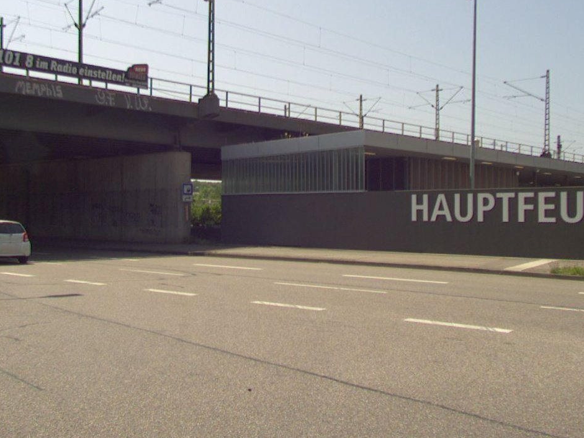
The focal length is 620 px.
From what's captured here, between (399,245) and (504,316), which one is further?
(399,245)

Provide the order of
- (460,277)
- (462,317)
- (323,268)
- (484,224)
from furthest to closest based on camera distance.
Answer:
(484,224), (323,268), (460,277), (462,317)

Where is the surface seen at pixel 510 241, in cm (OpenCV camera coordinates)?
(771, 77, 2262)

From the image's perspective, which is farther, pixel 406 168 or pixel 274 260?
pixel 406 168

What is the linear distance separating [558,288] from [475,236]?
323 inches

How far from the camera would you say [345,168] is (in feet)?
86.8

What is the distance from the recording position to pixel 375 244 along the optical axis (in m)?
25.7

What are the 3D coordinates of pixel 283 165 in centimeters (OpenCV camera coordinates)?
(-42, -240, 2883)

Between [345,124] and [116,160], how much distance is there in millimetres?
14862

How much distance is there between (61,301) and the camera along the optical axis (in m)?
11.2

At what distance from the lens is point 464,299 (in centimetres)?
1253

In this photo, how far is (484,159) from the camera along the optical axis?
33628mm

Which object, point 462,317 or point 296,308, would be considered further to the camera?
point 296,308

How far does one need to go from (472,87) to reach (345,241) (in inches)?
409

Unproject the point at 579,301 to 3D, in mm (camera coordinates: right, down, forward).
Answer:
(5669, 1573, 12742)

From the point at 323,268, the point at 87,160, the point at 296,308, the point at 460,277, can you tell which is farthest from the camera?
the point at 87,160

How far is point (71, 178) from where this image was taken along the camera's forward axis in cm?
3711

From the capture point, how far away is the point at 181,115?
30.7 m

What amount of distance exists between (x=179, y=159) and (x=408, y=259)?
559 inches

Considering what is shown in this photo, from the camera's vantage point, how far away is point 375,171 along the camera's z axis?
3286 centimetres

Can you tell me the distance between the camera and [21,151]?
33.6 metres

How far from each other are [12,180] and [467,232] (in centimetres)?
3110

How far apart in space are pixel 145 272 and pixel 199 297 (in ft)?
24.0
